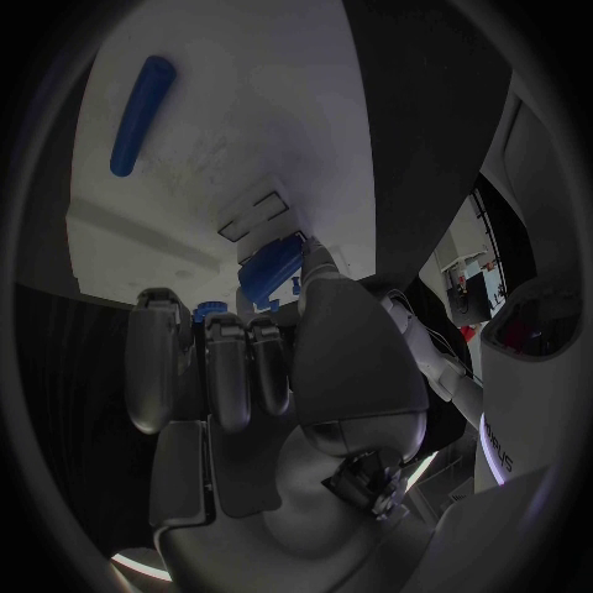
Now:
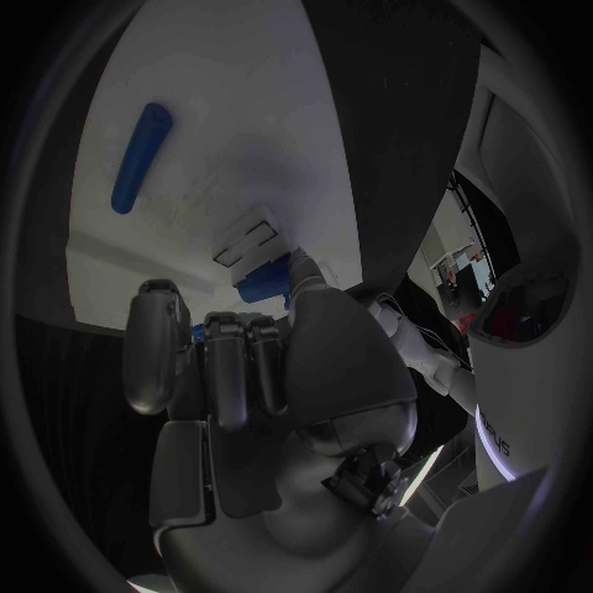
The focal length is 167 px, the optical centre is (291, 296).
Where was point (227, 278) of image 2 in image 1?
[233, 254]
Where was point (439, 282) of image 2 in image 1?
[449, 286]
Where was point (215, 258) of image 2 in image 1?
[220, 231]
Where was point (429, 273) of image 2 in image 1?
[439, 276]
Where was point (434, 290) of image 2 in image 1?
[443, 294]
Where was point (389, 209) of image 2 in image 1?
[410, 199]
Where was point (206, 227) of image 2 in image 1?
[212, 197]
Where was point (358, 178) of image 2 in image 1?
[381, 158]
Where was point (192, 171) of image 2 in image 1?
[196, 132]
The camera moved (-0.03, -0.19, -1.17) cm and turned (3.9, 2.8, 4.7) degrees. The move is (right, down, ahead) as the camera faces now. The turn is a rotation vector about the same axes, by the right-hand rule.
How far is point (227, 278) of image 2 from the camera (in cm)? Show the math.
Same point in image 1: (233, 254)
Lens distortion: too large to triangulate
Depth by eye ≈ 18.1 cm
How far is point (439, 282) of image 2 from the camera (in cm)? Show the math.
Same point in image 1: (449, 286)
Lens distortion: too large to triangulate
Depth by eye ≈ 126.0 cm
